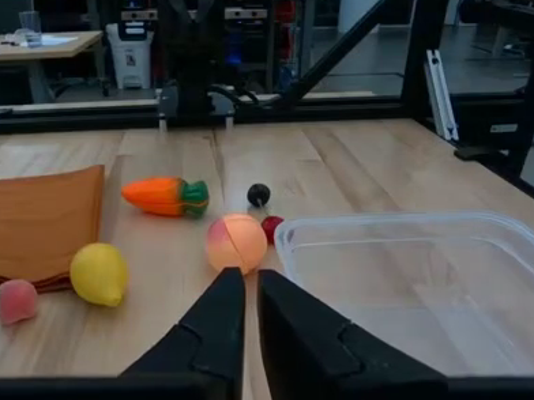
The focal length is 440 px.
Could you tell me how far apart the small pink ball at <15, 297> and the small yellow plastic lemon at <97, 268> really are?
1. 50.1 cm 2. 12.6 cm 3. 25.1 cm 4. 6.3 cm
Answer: 4. 6.3 cm
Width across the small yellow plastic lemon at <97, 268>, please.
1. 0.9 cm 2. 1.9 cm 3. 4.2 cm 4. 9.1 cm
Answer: 3. 4.2 cm
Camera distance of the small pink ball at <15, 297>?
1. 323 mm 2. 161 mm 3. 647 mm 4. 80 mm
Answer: 1. 323 mm
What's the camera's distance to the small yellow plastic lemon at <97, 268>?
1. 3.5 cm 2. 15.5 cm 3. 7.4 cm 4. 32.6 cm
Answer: 4. 32.6 cm
